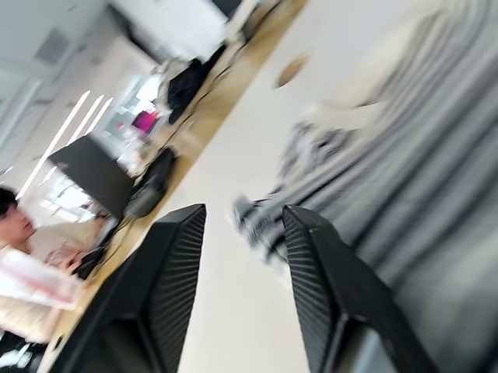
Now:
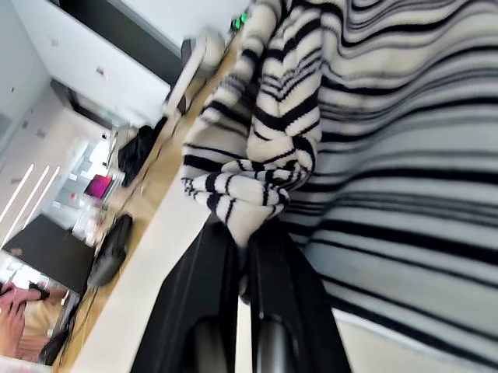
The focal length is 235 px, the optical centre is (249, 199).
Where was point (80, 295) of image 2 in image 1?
[118, 221]
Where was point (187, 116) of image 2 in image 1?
[251, 42]
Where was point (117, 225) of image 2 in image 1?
[160, 157]
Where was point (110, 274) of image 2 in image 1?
[149, 206]
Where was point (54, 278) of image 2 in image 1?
[95, 197]
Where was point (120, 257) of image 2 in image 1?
[160, 191]
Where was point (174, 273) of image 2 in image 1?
on the gripper
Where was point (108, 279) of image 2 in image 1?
[146, 211]
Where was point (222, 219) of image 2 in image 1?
moved
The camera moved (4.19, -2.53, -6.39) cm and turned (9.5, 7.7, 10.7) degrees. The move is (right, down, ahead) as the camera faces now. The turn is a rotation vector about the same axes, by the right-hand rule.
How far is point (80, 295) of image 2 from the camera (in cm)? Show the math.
In image 1: (118, 221)
Lens distortion: small
Without the rotation = (118, 221) rotated by (-9.5, -7.7, -10.7) degrees = (78, 296)
Shift in x = 78 - 80 = -2 px, too small to triangulate
Estimated depth ~ 66.8 cm
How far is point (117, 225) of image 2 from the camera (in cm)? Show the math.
In image 1: (160, 157)
Lens distortion: small
Without the rotation = (160, 157) rotated by (-9.5, -7.7, -10.7) degrees = (120, 216)
Shift in y = 216 - 225 = -9 px, too small to triangulate
Estimated depth ~ 58.9 cm
